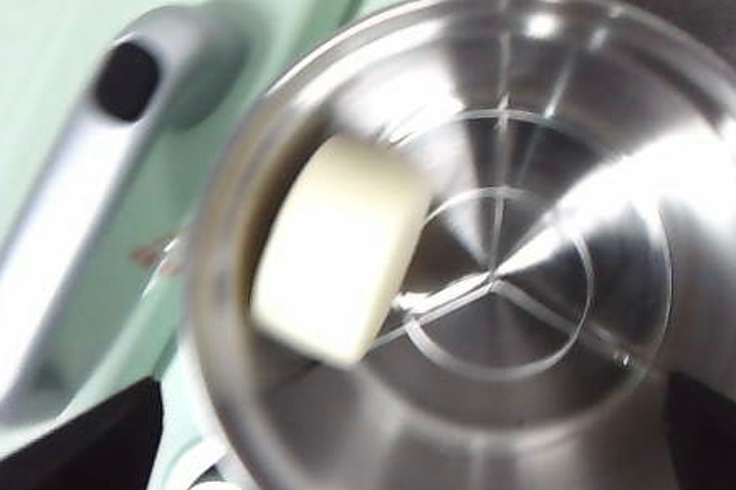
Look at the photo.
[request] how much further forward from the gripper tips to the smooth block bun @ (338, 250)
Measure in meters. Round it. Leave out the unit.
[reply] 0.07
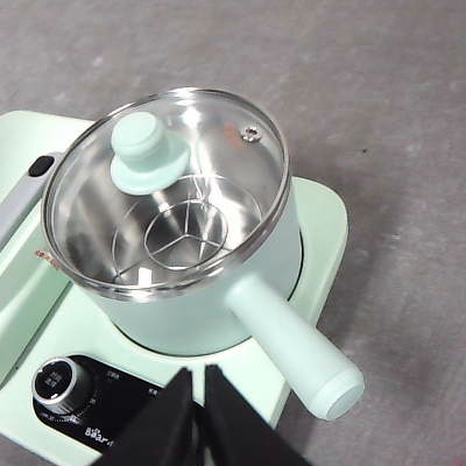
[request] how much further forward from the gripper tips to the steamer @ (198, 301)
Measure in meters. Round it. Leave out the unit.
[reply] 0.15
